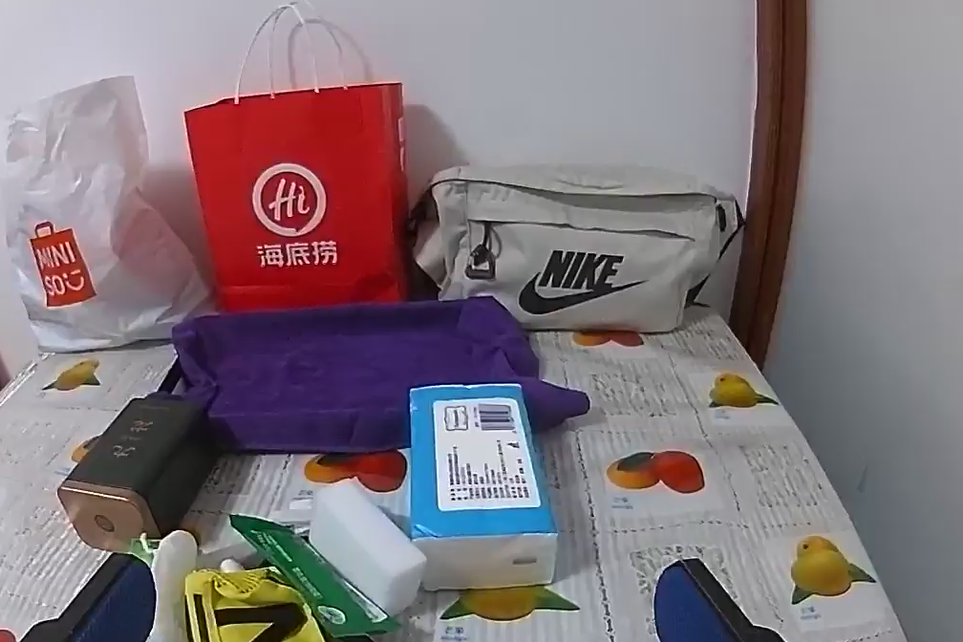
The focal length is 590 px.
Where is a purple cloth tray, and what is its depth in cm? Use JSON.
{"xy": [327, 376], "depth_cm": 59.0}
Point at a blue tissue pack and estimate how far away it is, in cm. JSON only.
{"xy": [481, 515], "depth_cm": 35.0}
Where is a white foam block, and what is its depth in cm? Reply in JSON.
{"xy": [353, 532], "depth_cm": 34.3}
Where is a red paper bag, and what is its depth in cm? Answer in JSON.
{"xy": [300, 174], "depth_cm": 60.4}
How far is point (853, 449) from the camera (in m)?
0.536
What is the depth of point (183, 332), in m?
0.622
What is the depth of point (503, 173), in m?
0.611
